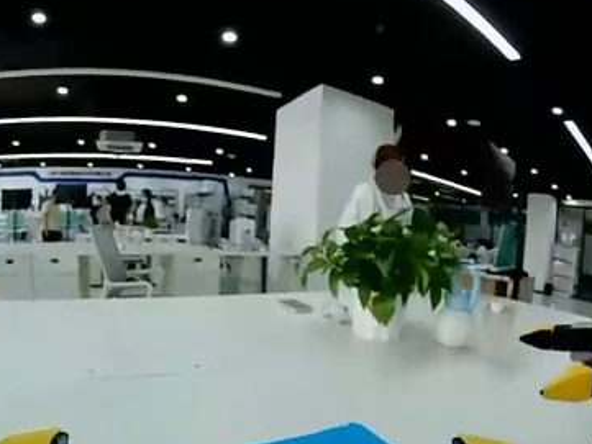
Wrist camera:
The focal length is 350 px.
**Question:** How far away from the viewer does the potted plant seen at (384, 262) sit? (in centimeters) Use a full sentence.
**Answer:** From the viewpoint of this photo, the potted plant seen at (384, 262) is 71.9 centimeters away.

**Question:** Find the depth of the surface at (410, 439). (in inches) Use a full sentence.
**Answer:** Relative to the camera, the surface at (410, 439) sits at a depth of 15.0 inches.

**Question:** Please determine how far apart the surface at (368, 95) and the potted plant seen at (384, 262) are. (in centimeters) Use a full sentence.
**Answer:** The real-world distance between the surface at (368, 95) and the potted plant seen at (384, 262) is approximately 337.4 centimeters.

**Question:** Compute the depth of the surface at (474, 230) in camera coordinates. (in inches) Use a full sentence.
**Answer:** Seen from the camera, the surface at (474, 230) lies at a depth of 177.6 inches.

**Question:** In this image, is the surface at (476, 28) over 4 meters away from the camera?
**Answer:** no

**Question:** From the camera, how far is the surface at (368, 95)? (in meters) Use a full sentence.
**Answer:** The range from the camera to the surface at (368, 95) is 3.666 meters.

